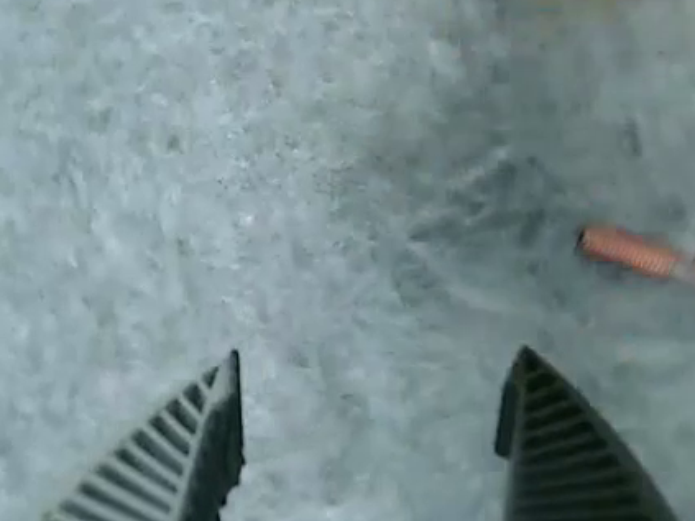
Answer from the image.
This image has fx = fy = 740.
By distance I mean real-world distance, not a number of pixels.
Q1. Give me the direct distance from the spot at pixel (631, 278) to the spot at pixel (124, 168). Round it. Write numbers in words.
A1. Sixteen centimetres.

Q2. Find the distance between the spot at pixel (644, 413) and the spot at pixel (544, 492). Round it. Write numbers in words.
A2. Thirteen centimetres.

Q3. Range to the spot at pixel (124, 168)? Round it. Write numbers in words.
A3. Twenty-four centimetres.

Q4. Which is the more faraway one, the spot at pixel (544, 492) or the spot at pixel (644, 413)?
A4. The spot at pixel (644, 413).

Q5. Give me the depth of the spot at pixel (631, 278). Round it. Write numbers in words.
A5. Twenty-two centimetres.

